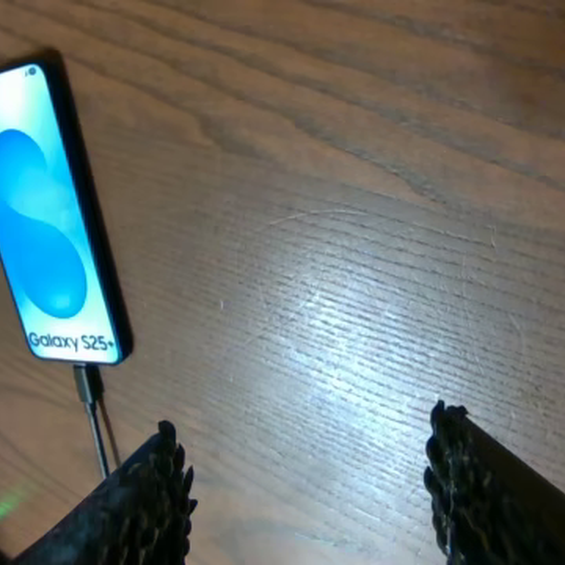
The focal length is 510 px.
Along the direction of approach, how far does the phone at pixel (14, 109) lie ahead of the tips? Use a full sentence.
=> The approach-axis offset between the TCP and the phone at pixel (14, 109) is 18.6 centimeters.
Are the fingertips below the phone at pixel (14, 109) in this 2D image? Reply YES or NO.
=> YES.
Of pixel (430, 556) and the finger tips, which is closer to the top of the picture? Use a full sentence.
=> The finger tips are closer to the top edge than pixel (430, 556).
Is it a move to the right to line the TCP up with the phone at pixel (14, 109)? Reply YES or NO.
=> NO.
